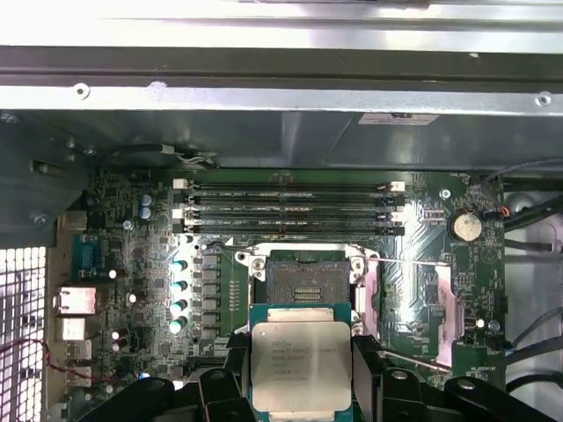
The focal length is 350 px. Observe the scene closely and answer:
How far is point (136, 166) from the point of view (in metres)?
0.247

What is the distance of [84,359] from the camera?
9.12 inches

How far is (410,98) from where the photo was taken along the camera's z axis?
103 mm

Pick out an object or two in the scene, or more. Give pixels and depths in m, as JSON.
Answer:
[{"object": "open socket", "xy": [303, 279], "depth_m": 0.247}, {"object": "cpu", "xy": [301, 362], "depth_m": 0.144}]

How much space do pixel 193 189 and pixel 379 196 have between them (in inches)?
5.18

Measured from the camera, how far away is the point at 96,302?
0.730ft

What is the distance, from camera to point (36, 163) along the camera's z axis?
0.163 m

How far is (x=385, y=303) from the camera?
9.81 inches

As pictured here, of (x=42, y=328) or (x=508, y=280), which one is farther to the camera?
(x=508, y=280)

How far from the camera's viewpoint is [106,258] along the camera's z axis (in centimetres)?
25.0

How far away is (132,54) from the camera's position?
0.102 metres

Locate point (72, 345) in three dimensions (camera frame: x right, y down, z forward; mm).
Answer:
(-140, 87, 231)

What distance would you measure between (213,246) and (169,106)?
15.7 cm

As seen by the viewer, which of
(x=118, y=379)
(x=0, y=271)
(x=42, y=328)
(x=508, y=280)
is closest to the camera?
(x=0, y=271)

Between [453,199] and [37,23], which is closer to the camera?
[453,199]

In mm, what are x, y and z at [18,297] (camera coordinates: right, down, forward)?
(-146, 46, 191)

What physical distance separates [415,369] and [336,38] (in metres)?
0.257

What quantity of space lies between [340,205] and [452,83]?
0.150 meters
